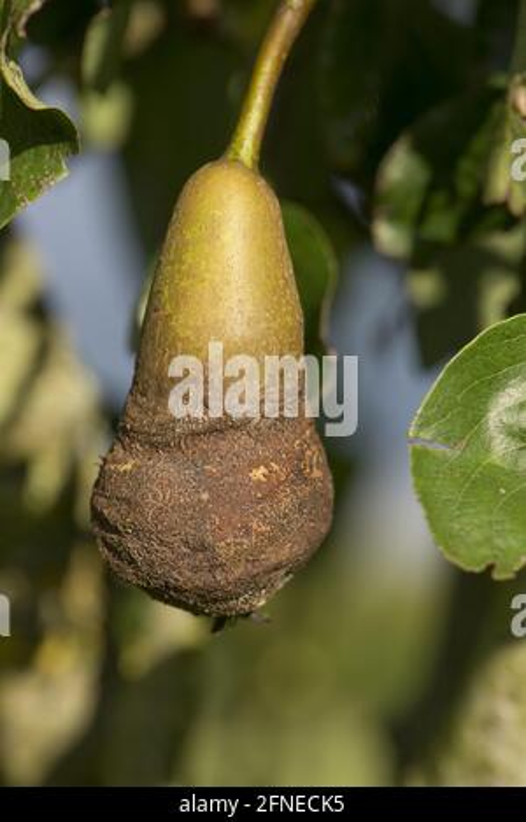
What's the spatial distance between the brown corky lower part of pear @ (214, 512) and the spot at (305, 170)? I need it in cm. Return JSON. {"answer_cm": 24.7}
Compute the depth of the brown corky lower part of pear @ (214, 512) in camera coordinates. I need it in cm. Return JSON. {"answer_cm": 49.5}
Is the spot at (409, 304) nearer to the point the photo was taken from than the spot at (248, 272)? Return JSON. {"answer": false}
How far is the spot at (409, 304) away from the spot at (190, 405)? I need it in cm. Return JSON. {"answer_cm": 19.2}
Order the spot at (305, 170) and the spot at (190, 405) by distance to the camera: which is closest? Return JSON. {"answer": "spot at (190, 405)"}
